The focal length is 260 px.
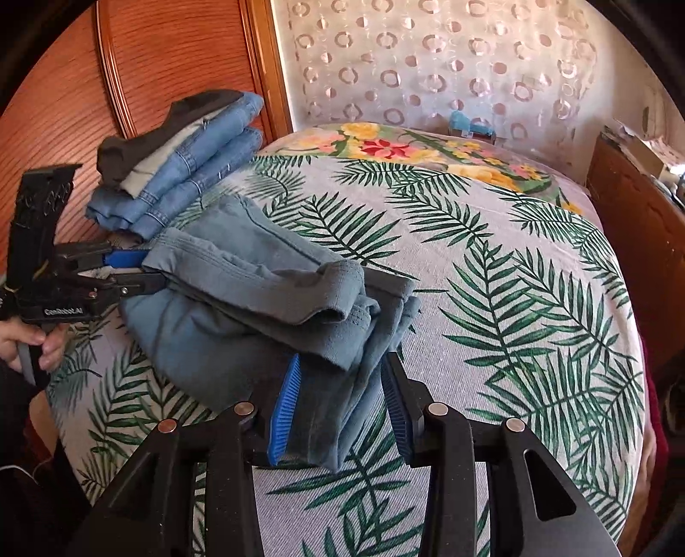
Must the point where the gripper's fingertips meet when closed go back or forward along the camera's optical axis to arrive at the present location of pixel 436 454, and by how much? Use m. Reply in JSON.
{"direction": "back", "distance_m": 0.067}

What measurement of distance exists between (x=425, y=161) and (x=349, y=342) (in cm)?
100.0

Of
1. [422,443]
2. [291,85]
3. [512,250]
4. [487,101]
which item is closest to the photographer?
[422,443]

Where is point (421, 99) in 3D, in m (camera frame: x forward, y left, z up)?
(1.478, -0.578, 1.383)

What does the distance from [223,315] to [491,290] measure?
18.6 centimetres

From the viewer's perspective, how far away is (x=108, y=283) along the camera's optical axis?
0.483 ft

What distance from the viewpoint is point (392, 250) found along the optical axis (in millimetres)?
212

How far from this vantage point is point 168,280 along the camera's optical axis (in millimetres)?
183

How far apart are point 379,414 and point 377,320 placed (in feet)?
0.17

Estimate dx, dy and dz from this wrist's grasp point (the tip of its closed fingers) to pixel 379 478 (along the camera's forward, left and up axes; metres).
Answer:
(-0.016, -0.019, -0.054)

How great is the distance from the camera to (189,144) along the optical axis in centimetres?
26.7

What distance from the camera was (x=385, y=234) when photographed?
0.740 feet

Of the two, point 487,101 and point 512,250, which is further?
point 487,101

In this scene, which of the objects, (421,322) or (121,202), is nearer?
(421,322)

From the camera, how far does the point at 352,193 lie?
275 millimetres

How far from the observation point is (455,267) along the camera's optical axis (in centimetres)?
19.3

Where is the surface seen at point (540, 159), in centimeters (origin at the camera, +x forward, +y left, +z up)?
(133.7, -141.0, 96.0)

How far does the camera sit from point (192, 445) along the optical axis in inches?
2.51

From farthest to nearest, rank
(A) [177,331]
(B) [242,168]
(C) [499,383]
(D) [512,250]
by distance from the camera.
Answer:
(B) [242,168], (D) [512,250], (A) [177,331], (C) [499,383]

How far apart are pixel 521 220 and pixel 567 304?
10.7 cm

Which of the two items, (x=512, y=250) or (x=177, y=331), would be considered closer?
(x=177, y=331)

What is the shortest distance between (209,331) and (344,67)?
2.17 metres

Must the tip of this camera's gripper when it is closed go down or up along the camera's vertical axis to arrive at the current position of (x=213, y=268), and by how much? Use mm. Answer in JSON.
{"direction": "up", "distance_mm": 56}

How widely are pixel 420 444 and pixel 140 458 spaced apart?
0.261 feet

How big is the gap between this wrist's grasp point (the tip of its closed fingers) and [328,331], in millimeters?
21

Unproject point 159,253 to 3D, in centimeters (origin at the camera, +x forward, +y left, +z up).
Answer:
(18.4, 14.6, 3.5)

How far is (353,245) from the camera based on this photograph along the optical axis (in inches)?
8.70
